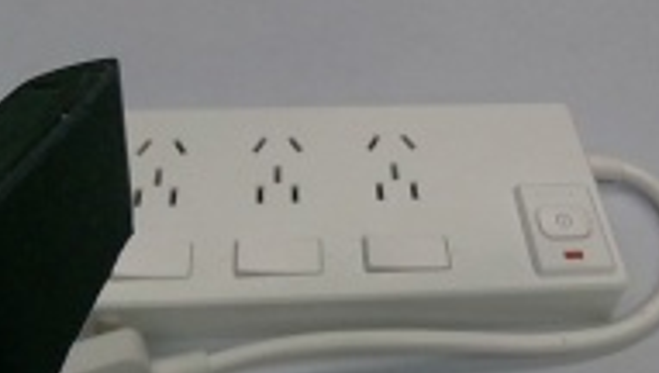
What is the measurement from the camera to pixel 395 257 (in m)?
0.261

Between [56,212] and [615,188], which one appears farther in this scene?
[615,188]

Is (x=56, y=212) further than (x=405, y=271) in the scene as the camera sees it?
No

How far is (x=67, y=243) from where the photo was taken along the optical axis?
0.086 metres

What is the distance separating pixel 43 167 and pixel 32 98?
1.4 centimetres

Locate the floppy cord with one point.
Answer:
(457, 343)

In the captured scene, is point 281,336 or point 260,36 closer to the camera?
point 281,336

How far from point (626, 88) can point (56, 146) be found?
1.026 ft

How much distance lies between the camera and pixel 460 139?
292 millimetres

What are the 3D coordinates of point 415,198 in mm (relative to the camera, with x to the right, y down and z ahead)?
(32, 4, 278)

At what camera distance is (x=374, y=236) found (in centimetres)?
26.6

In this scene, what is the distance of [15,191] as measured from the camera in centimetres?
7.6

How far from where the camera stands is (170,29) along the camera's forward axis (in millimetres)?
360

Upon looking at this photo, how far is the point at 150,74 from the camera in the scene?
0.343 meters

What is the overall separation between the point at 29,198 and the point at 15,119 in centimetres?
1.3

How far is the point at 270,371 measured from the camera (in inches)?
10.34

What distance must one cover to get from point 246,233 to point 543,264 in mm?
103

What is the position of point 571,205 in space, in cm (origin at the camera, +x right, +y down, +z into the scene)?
(8.8, 0.7, 27.2)
